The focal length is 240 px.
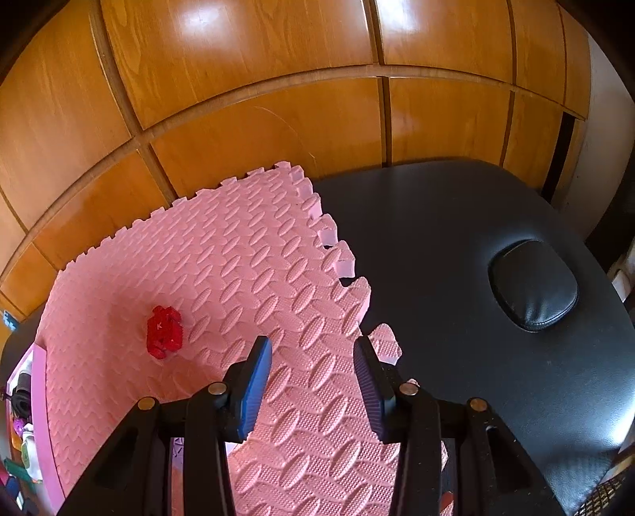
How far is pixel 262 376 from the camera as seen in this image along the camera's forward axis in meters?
0.10

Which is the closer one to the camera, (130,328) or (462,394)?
(462,394)

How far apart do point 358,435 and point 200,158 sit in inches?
15.41

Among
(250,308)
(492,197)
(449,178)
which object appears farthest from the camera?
(449,178)

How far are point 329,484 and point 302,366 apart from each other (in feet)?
0.27

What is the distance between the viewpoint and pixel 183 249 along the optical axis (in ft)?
0.86

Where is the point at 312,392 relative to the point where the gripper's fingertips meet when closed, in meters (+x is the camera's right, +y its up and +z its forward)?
(-0.001, -0.039, 0.018)

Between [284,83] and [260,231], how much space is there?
0.23 metres

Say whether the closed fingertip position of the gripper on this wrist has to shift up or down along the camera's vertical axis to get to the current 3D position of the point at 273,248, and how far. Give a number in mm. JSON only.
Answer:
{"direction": "up", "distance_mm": 65}

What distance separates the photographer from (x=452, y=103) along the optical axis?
1.045 ft

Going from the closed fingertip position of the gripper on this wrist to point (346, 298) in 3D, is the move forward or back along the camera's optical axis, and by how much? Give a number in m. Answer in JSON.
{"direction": "forward", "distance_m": 0.059}

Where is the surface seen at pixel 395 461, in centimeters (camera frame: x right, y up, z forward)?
(5.0, -11.0, 11.0)

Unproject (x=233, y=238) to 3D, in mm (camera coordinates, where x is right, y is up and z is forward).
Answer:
(-87, 43, 256)

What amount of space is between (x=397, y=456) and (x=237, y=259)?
216mm

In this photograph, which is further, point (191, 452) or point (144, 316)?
point (144, 316)

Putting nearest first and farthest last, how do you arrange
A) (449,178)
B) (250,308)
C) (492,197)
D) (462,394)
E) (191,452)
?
(191,452) → (462,394) → (250,308) → (492,197) → (449,178)

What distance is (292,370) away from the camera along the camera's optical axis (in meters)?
0.16

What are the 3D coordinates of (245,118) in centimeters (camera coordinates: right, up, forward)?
(-9.7, 23.0, 29.1)

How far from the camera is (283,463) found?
0.391 feet

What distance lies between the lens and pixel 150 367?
0.565 feet

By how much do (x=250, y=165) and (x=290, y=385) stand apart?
12.91 inches

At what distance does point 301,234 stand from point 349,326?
0.363 ft

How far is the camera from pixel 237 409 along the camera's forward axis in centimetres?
6.7

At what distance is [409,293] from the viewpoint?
7.38 inches

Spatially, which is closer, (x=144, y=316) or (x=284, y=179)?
(x=144, y=316)

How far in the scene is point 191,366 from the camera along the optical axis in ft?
0.56

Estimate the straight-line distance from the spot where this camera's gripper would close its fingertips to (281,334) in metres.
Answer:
0.06
